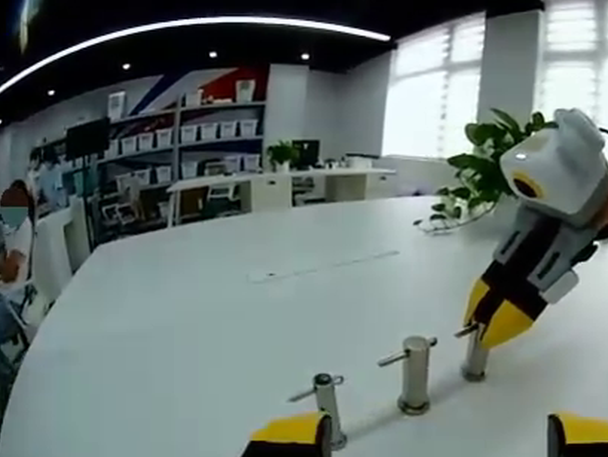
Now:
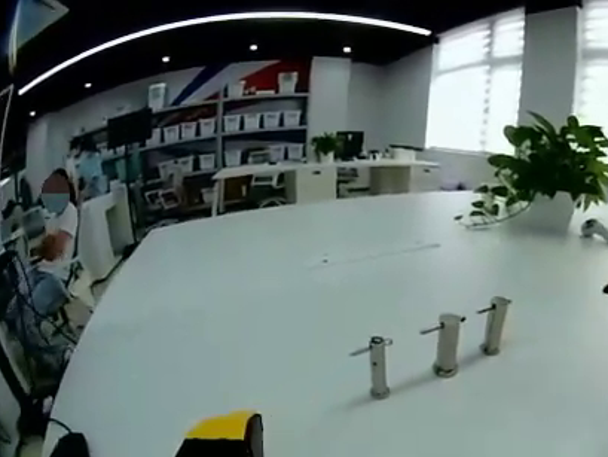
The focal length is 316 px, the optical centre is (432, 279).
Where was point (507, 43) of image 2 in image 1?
[466, 48]
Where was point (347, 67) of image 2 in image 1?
[304, 75]
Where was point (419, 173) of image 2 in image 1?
[376, 181]
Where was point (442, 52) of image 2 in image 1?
[400, 58]
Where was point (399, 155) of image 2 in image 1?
[355, 164]
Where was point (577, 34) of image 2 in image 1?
[539, 37]
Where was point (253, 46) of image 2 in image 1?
[212, 53]
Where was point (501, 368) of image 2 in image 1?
[485, 398]
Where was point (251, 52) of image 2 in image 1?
[210, 60]
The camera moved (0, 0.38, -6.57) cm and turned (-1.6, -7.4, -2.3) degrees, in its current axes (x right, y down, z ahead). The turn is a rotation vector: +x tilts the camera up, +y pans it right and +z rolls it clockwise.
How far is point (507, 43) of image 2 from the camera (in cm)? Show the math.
Same point in image 1: (466, 48)
Lens distortion: too large to triangulate
Estimated depth: about 281.7 cm
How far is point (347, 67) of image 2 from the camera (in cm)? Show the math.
Same point in image 1: (304, 75)
Lens distortion: too large to triangulate
Estimated depth: about 474.4 cm
